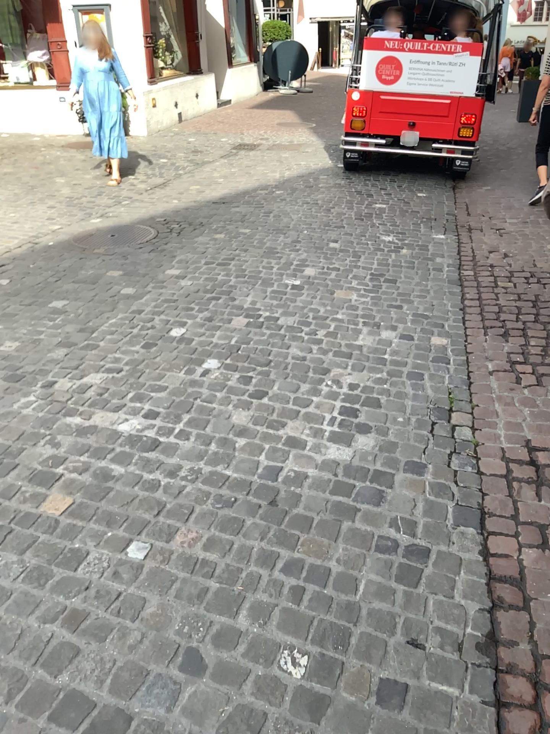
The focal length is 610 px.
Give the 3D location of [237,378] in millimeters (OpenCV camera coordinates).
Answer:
(-175, 94, 2982)

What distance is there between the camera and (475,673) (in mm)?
1628

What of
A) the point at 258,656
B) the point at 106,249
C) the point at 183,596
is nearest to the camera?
the point at 258,656

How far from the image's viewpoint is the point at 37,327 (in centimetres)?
354

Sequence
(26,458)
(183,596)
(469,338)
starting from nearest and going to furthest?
(183,596)
(26,458)
(469,338)

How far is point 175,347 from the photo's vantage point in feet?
10.7

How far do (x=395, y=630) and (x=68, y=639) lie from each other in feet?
2.99

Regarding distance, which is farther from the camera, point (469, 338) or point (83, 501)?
point (469, 338)

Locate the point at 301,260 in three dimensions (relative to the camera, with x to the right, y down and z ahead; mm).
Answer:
(197, -712, 4465)

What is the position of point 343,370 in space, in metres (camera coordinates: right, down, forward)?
(0.35, 0.05, 3.09)

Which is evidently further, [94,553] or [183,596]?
[94,553]

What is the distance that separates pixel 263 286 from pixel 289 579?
2437 mm

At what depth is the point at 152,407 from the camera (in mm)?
2744

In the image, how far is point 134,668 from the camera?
1.63m

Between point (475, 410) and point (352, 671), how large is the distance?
1481mm

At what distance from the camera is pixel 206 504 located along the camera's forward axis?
2195 millimetres

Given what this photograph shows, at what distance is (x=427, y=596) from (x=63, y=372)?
2.02m

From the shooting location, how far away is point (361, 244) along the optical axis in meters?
4.82

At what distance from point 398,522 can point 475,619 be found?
0.43m

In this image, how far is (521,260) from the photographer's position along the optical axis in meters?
4.48

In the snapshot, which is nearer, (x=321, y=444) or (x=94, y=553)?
(x=94, y=553)

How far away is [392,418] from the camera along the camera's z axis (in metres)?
2.71

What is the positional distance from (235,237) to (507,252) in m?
2.10
